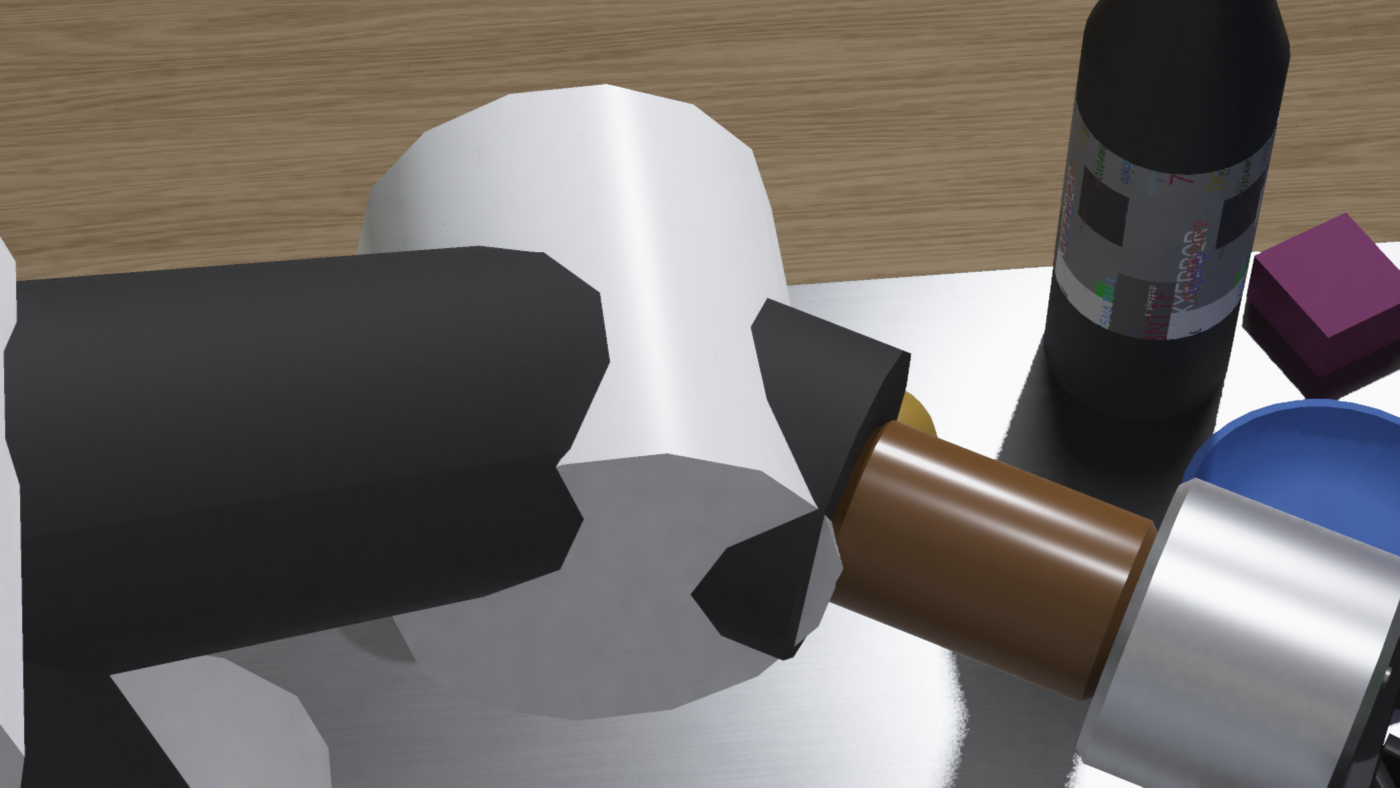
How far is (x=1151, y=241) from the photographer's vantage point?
103.1 centimetres

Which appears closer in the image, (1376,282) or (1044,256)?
(1376,282)

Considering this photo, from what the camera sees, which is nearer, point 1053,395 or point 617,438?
point 617,438

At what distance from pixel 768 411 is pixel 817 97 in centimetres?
135.5

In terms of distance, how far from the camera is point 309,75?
2.18m

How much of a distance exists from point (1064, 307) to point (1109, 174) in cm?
7.2

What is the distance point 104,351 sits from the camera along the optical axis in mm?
691

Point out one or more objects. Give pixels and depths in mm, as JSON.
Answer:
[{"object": "block", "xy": [1328, 294], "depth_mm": 1103}]

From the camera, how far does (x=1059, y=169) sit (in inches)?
83.92

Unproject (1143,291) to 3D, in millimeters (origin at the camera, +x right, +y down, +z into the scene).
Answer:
(134, -31, 1049)

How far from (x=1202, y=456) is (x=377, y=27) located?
4.008 feet

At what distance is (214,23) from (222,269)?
1472 millimetres

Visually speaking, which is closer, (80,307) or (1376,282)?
(80,307)

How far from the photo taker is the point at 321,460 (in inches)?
28.71

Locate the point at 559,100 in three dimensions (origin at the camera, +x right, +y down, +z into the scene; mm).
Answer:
(-35, -73, 868)

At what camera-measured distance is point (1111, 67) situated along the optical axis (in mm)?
994

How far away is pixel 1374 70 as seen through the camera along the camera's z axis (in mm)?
2186

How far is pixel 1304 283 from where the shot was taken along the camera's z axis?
3.628 ft
